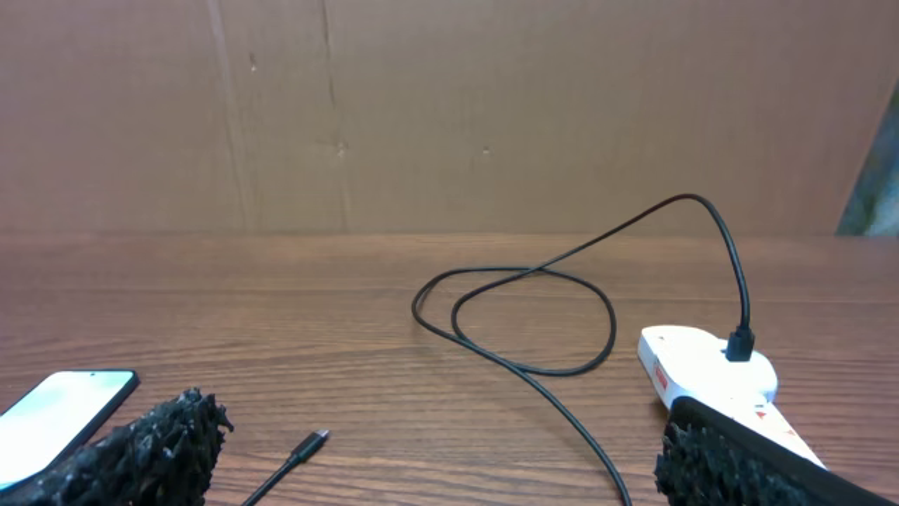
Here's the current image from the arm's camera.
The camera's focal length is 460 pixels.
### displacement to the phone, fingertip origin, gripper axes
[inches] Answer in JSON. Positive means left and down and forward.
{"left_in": 11.2, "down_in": 6.9, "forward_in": 6.8}

